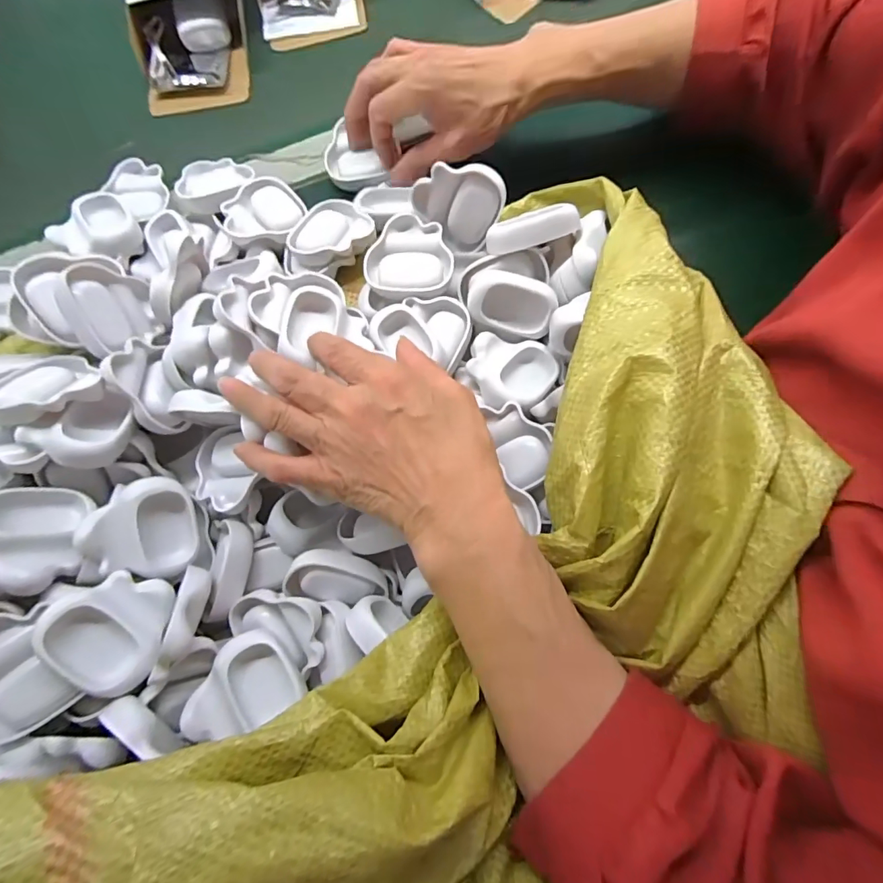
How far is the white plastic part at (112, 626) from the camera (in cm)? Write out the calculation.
Endpoints: (33, 634), (163, 634)
True span ≈ 7.3 cm
Span in the image = 163 - 33 = 130 px
Focal length ≈ 470 px
Depth = focal length · true span / span in the image = 470 · 7.3 / 130 = 26.4 cm
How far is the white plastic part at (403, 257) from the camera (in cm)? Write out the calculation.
Endpoints: (363, 259), (454, 259)
True span ≈ 6.7 cm
Span in the image = 454 - 363 = 91 px
Depth = focal length · true span / span in the image = 470 · 6.7 / 91 = 34.6 cm
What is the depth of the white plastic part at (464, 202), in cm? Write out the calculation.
Endpoints: (411, 201), (505, 201)
True span ≈ 6.7 cm
Span in the image = 505 - 411 = 94 px
Depth = focal length · true span / span in the image = 470 · 6.7 / 94 = 33.5 cm
